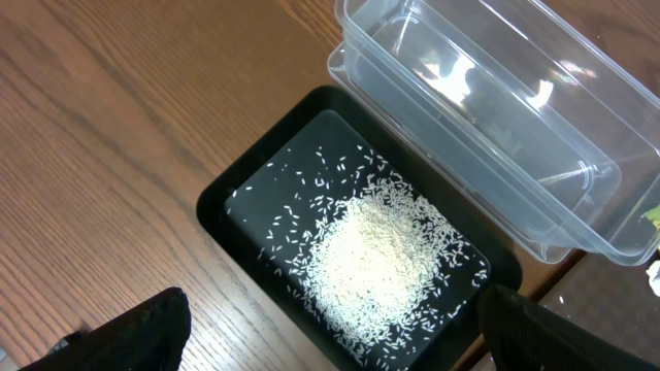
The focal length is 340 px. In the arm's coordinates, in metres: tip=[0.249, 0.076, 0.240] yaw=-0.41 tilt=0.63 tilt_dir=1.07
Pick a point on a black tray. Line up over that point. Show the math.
Black tray: at (440, 351)
Where the gripper would land: (315, 260)
Gap right in the image ≈ 0.123 m
Gap up in the image ≈ -0.086 m
Image right, in the arm's axes = (cos(yaw), sin(yaw)) = (cos(-0.41), sin(-0.41)) = (0.917, -0.399)
Image up, in the arm's axes = (-sin(yaw), cos(yaw)) = (0.399, 0.917)
Move = gap right × image right + gap up × image up = 0.123 × (0.917, -0.399) + (-0.086) × (0.399, 0.917) = (0.078, -0.128) m
Target = tip + move = (0.249, 0.076) + (0.078, -0.128) = (0.327, -0.052) m
Distance to move = √(0.078² + (-0.128)²) = 0.150 m
Lined up to begin with (within 0.02 m)? 0.150 ≥ 0.02, so no
